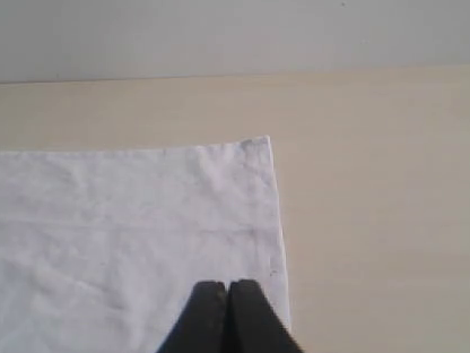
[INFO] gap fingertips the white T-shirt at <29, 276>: 31 centimetres
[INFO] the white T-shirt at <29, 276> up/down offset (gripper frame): down by 14 centimetres
